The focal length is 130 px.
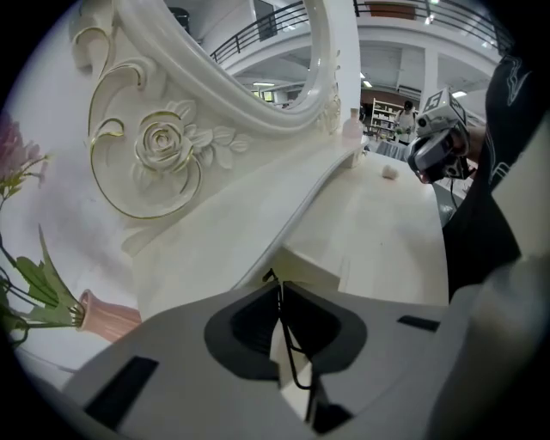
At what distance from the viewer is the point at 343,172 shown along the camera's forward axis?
38.8cm

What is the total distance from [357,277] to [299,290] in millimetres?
131

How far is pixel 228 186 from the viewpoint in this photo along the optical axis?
0.643ft

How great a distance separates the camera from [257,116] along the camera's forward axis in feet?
0.553

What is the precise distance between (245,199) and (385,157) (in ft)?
2.243

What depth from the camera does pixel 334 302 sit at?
0.066 metres

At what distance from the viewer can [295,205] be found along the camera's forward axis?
14.9 centimetres

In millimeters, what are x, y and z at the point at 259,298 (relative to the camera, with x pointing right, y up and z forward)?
(-11, -53, 78)

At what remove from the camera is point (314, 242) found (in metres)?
0.222

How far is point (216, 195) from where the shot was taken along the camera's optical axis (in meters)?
0.186

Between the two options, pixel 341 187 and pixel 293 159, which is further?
pixel 341 187

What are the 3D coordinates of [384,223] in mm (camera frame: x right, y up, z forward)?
(223, -8, 225)

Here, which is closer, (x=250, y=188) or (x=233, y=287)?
(x=233, y=287)

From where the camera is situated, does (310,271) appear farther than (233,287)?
Yes

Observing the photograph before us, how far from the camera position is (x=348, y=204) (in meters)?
0.277

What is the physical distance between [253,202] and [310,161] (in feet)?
0.505

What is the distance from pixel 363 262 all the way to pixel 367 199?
0.582 feet

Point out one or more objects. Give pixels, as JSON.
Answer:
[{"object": "thin black wire eyelash curler", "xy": [292, 360]}]
